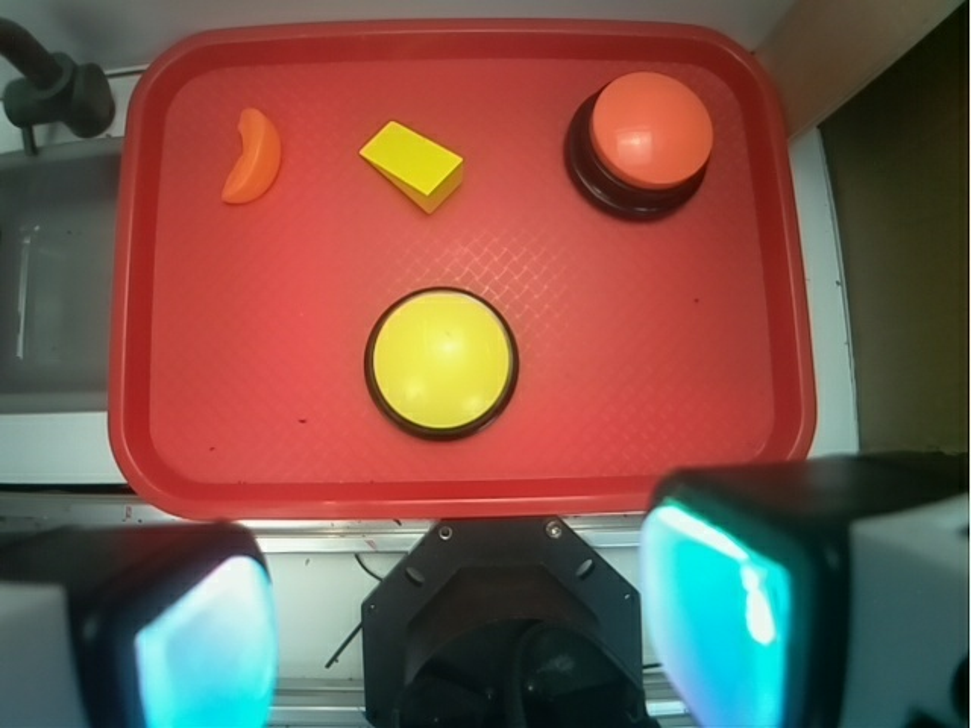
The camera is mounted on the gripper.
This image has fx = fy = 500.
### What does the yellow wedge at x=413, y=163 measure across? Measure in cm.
3.3 centimeters

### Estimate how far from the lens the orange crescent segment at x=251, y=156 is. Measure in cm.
28.4 centimeters

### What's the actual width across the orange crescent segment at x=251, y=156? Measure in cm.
2.3 centimeters

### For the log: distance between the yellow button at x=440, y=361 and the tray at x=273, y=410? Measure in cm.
10.7 centimeters

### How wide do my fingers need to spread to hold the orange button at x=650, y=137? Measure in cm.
7.0 centimeters

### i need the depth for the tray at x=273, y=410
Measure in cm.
29.0 centimeters

